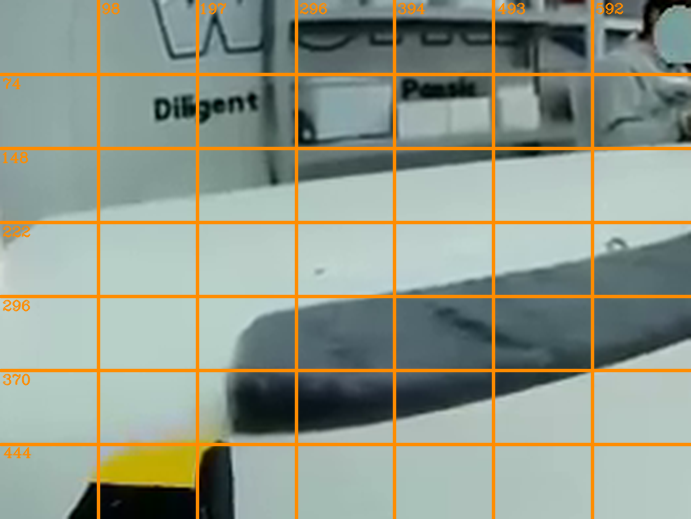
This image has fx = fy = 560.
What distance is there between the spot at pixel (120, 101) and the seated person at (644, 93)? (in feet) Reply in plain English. The distance is about 7.5 feet.
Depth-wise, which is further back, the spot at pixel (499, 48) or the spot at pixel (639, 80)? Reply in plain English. The spot at pixel (499, 48), it's more distant.
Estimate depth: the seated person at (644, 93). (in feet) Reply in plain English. Depth: 5.1 feet.
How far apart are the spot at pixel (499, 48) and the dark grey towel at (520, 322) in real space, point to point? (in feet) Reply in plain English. Around 9.5 feet, point to point.
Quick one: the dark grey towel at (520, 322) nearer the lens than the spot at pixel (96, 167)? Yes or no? Yes.
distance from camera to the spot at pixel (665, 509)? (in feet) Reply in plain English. 0.6 feet, roughly.
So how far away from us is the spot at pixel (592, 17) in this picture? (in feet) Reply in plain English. Approximately 7.5 feet.
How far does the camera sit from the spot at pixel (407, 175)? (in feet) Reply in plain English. Around 3.7 feet.
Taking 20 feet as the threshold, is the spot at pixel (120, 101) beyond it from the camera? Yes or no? No.
